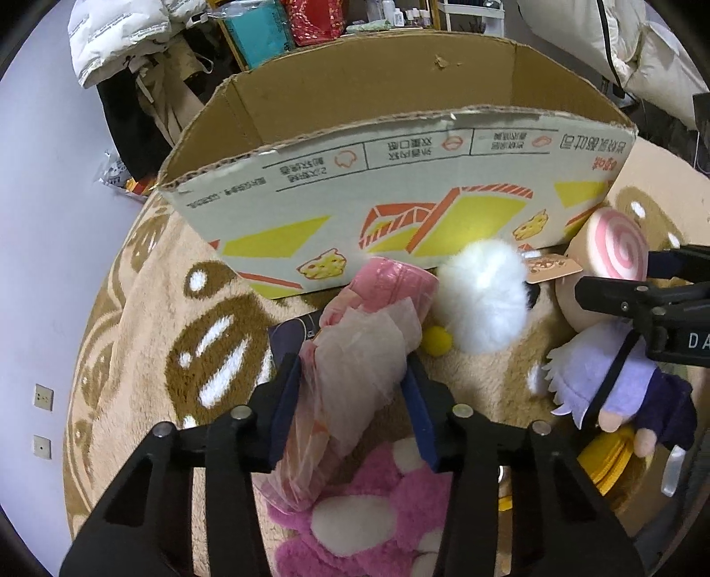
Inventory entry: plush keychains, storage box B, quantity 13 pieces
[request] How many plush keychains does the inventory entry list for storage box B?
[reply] The entry lists 13 pieces.
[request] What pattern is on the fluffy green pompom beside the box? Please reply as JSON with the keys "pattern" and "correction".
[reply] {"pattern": "none, it is plain", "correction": "The fluffy pompom is white, not green."}
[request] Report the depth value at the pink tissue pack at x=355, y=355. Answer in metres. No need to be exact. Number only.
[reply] 0.10
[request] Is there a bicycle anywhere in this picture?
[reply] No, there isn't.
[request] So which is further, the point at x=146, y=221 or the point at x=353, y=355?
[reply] point at x=146, y=221
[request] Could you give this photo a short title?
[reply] Gripper over plush toys and a box
